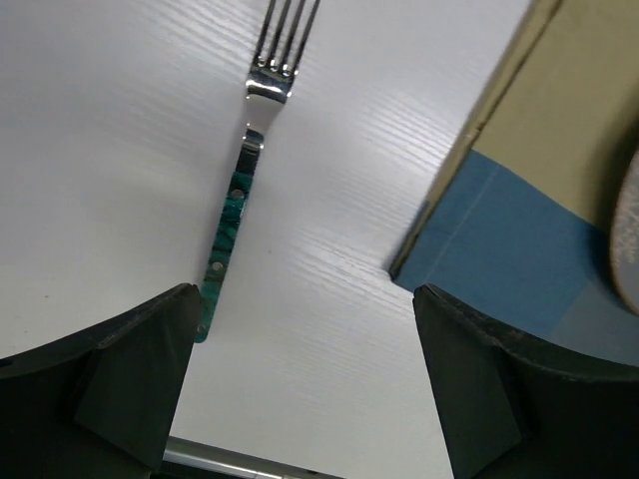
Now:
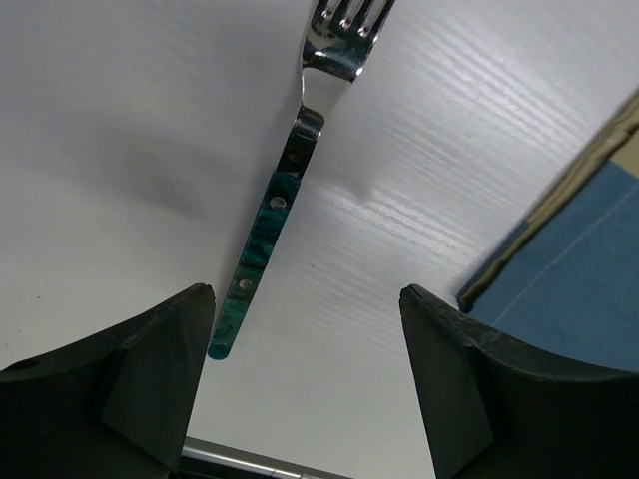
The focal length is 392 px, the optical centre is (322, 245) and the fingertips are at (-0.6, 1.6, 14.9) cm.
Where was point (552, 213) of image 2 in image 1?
[443, 191]
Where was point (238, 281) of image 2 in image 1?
[210, 264]
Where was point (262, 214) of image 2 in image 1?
[226, 204]
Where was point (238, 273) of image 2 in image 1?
[210, 257]
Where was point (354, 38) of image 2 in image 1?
[282, 74]
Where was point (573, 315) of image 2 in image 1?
[483, 279]
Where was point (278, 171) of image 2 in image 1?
[235, 172]
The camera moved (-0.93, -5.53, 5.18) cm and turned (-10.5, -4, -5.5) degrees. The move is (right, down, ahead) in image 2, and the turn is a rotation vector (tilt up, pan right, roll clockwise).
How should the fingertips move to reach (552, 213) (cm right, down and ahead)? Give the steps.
In image 1: (443, 191)
Lens distortion: small
Corrected for the turn = (443, 191) rotated by (10.5, 4, 5.5) degrees = (488, 127)
Disparity in y = 127 - 213 = -86 px
Pixels from centre = 127 - 245 = -118 px
Depth = (focal length · move down - pixels from centre · move ahead) / disparity = (392 · (-5.53) - (-118) · 5.18) / (-86) = (-2167.76 - (-611.24)) / (-86) = -1556.52 / (-86) = 18.1 cm
Right of the camera ≈ 10.8 cm
Down from the camera ≈ -1.5 cm
Offset = (right, down, depth) - fingertips = (10.8, -1.5, 18.1) - (-0.6, 1.6, 14.9) = (11.4, -3.1, 3.2) cm
Is that point where the fingertips would close? no
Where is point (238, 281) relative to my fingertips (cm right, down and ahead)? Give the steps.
In image 1: (210, 264)
Lens distortion: small
Corrected for the turn = (210, 264) rotated by (10.5, 4, 5.5) degrees = (240, 183)
Disparity in y = 183 - 281 = -98 px
Pixels from centre = 183 - 245 = -62 px
Depth = (focal length · move down - pixels from centre · move ahead) / disparity = (392 · (-5.53) - (-62) · 5.18) / (-98) = (-2167.76 - (-321.16)) / (-98) = -1846.6 / (-98) = 18.8 cm
Right of the camera = (x - centre x) · depth / focal length = (238 - 322) · 18.8 / 392 = -4.0 cm
Down from the camera = (y - centre y) · depth / focal length = (281 - 245) · 18.8 / 392 = 1.7 cm
Offset = (right, down, depth) - fingertips = (-4.0, 1.7, 18.8) - (-0.6, 1.6, 14.9) = (-3.4, 0.1, 3.9) cm
Is that point where the fingertips would close? no
